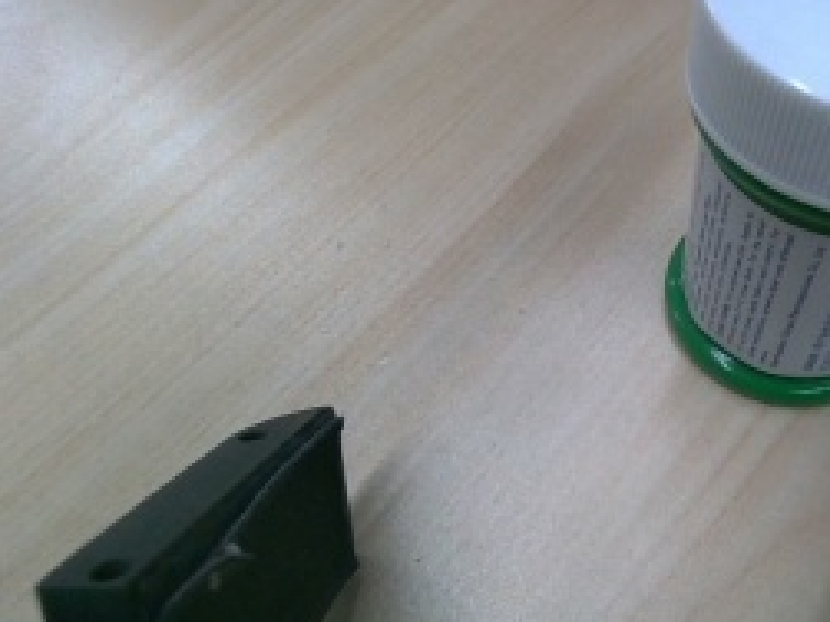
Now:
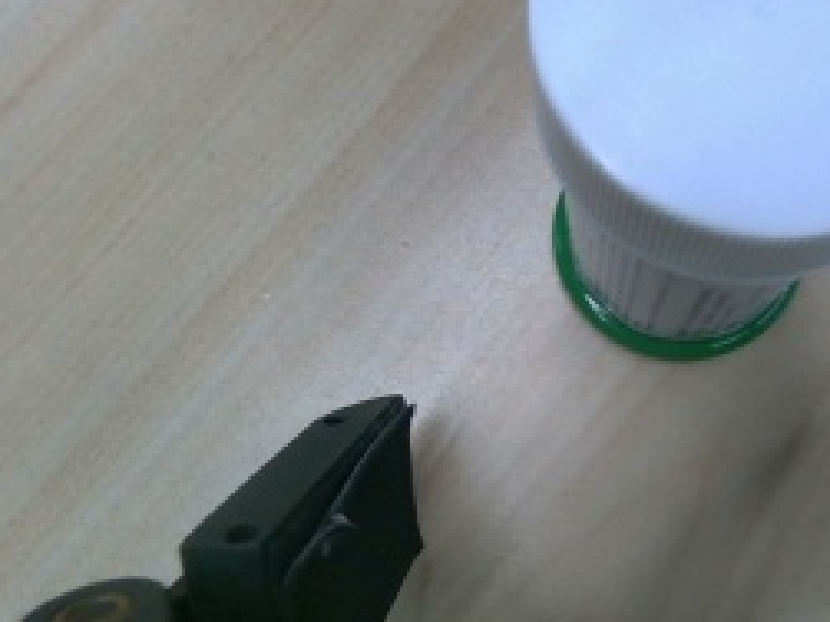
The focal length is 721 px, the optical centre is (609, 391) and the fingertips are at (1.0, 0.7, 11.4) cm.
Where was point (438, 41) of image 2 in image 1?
[554, 148]
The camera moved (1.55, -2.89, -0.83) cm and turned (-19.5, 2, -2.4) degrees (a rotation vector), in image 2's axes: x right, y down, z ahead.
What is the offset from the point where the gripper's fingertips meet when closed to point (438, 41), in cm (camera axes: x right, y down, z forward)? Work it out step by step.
Same point in image 1: (554, 148)
Lens distortion: small
With the camera's turn undone = (554, 148) rotated by (19.5, -2, 2.4) degrees = (533, -180)
Shift in y = -180 − 41 = -221 px
Pixels from centre = -180 − 391 = -571 px
Depth = (focal length × move down − pixels from centre × move ahead) / shift = (721 × (-2.89) − (-571) × (-0.83)) / (-221) = (-2083.69 − 473.93) / (-221) = -2557.62 / (-221) = 11.6 cm
Right of the camera = (x − centre x) × depth / focal length = (438 − 609) × 11.6 / 721 = -2.8 cm
Down from the camera = (y − centre y) × depth / focal length = (41 − 391) × 11.6 / 721 = -5.6 cm
From the fingertips = (right, down, depth) − fingertips = (-2.8, -5.6, 11.6) − (1.0, 0.7, 11.4) = (-3.8, -6.3, 0.2) cm
Would closing now pinch that exact spot? no
